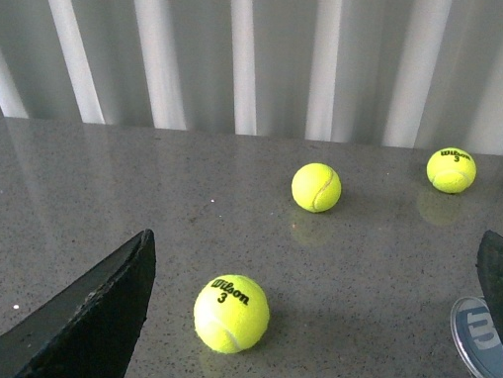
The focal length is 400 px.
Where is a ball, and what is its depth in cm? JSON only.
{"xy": [230, 306], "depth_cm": 33.4}
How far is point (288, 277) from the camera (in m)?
0.442
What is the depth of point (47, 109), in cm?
76.8
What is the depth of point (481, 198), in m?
0.599
